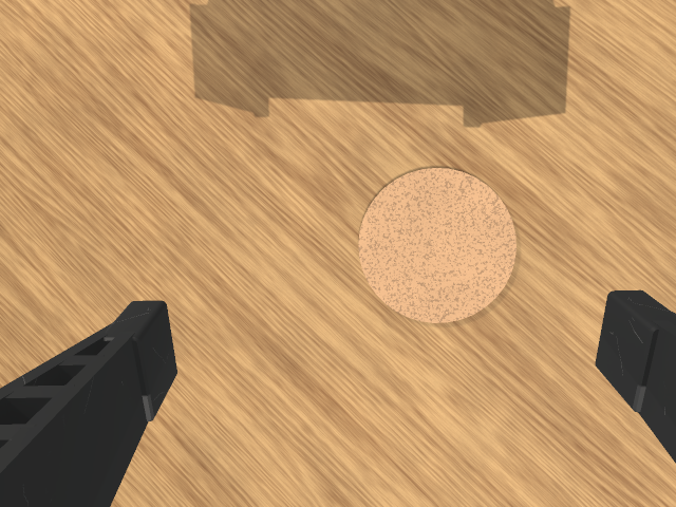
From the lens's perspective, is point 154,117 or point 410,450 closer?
point 410,450

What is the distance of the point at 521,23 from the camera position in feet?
0.996

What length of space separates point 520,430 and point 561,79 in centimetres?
21.8

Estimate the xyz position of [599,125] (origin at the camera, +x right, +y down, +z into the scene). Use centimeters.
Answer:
(15.4, -7.6, 29.7)

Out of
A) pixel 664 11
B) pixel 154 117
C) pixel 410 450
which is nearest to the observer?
pixel 664 11

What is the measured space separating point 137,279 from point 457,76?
0.272 metres

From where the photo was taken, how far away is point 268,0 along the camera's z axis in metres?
0.342

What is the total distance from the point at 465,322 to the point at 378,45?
0.616ft

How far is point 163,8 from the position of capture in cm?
36.3

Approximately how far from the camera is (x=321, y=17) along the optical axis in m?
0.334

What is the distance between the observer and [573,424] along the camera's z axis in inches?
12.34

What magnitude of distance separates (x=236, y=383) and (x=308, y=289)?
0.301ft

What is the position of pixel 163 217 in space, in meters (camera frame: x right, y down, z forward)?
(-0.130, -0.027, 0.376)

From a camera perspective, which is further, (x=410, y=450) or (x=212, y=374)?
(x=212, y=374)

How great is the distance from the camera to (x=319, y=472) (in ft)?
1.179

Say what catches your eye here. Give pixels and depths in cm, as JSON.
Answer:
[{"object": "coaster", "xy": [437, 245], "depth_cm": 32.2}]

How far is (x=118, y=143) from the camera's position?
0.381m

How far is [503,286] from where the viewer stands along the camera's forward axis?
1.030ft
